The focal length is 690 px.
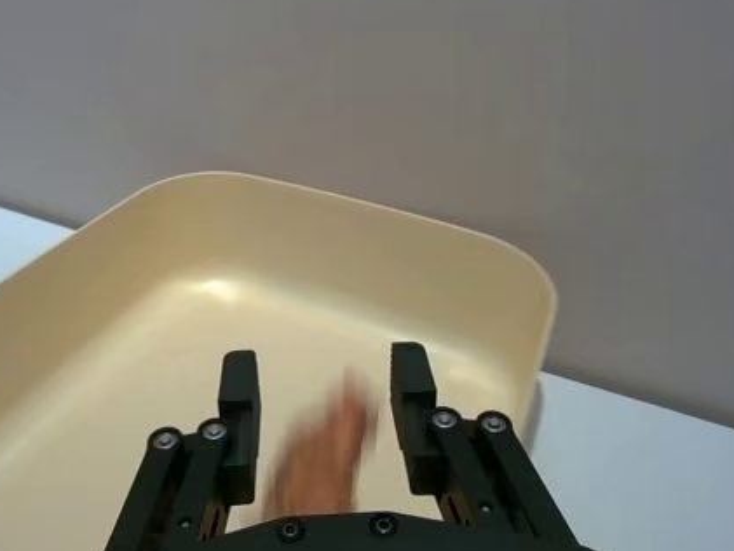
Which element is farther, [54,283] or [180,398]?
[180,398]

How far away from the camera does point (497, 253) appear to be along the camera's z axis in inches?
14.44

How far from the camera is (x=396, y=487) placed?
33.0cm

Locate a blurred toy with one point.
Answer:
[326,450]

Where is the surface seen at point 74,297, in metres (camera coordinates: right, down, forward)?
(-0.159, 0.012, 0.363)

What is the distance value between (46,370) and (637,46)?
32.7 cm

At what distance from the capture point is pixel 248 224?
42.5 centimetres

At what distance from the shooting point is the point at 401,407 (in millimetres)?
162

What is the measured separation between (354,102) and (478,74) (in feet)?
0.223

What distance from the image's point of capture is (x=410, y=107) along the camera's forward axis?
34.8cm

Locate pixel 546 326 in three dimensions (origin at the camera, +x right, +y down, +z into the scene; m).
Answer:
(0.078, 0.022, 0.312)

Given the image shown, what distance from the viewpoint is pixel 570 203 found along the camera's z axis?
347 mm

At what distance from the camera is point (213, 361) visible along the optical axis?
0.394m

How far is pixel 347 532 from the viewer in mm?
117

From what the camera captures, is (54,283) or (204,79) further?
(204,79)

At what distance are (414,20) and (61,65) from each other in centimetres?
24.0

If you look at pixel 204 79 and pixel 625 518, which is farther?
pixel 204 79

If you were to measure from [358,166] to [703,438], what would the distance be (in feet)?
0.752
